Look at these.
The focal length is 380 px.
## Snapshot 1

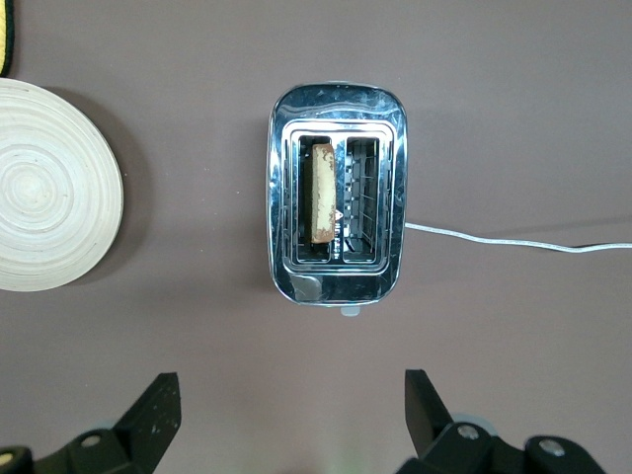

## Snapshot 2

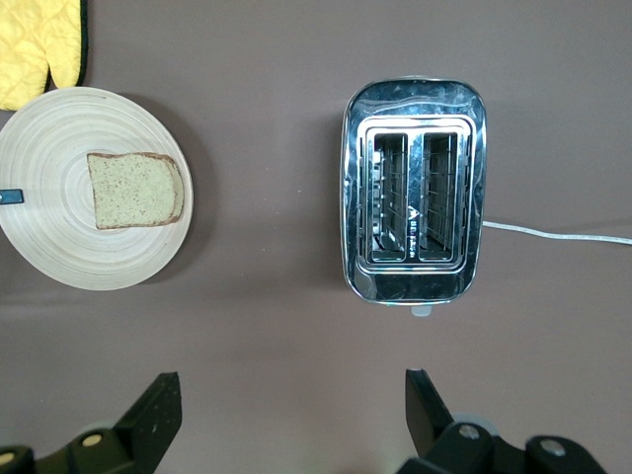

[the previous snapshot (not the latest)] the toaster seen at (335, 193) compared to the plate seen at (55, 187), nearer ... toaster
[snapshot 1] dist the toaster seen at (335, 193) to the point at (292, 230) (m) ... 0.07
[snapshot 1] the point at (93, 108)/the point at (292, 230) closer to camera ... point at (292, 230)
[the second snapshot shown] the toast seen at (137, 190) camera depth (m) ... 0.57
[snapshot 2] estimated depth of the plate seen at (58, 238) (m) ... 0.61
